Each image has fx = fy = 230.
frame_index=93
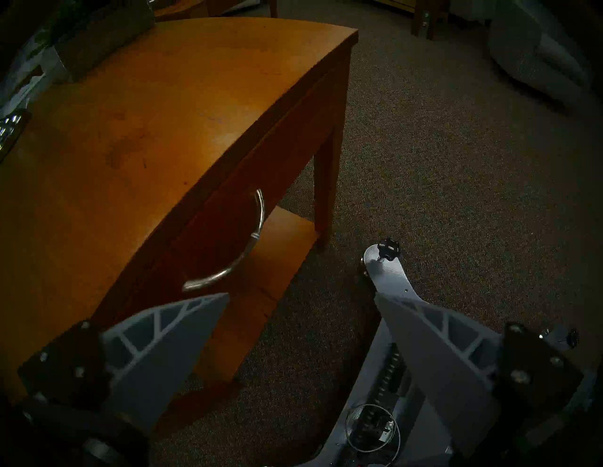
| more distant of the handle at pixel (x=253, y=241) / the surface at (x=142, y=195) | The handle at pixel (x=253, y=241) |
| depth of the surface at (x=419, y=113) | 105.5 cm |
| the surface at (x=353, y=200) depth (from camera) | 84.7 cm |
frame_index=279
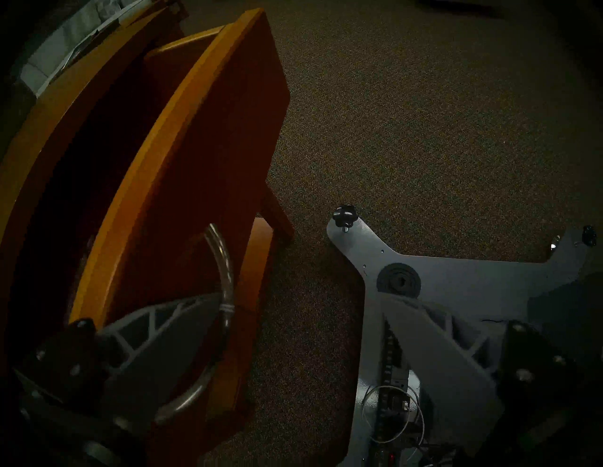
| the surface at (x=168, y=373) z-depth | 6.8 cm |
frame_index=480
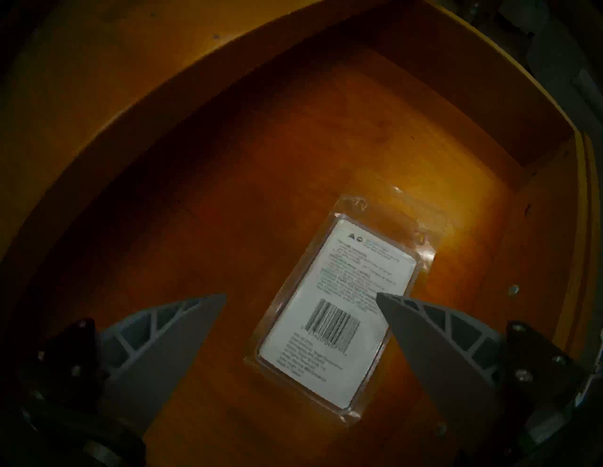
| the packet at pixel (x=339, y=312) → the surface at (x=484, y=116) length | 23.8 cm |
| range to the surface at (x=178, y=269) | 14.3 cm |
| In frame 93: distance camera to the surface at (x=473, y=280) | 69.2 cm |
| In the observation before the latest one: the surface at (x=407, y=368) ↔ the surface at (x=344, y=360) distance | 19.0 cm |
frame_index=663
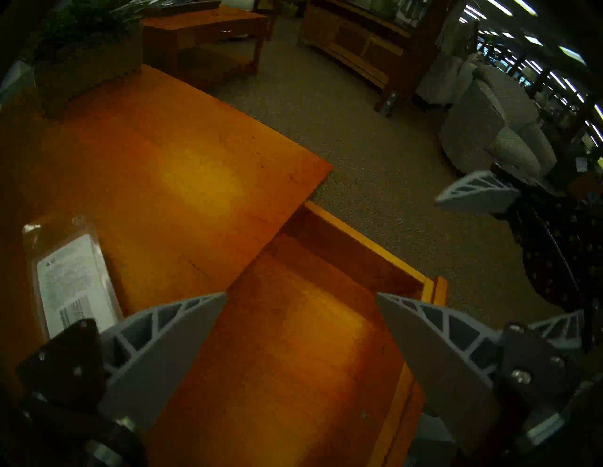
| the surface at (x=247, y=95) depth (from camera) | 152.8 cm |
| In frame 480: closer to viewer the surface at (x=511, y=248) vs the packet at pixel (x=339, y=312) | The packet at pixel (x=339, y=312) |
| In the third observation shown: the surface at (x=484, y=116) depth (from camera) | 19.4 cm |
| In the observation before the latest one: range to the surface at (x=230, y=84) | 8.1 cm |
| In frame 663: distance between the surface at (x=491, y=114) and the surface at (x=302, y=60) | 189.3 cm |
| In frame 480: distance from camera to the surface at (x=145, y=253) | 14.3 cm |
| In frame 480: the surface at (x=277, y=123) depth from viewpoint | 18.0 cm |
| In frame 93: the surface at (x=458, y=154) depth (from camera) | 92.9 cm |
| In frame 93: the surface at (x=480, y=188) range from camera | 84.7 cm |
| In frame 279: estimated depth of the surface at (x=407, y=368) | 40.7 cm |
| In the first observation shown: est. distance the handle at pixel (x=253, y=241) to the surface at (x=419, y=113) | 123.1 cm |
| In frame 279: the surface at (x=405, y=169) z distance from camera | 73.1 cm |
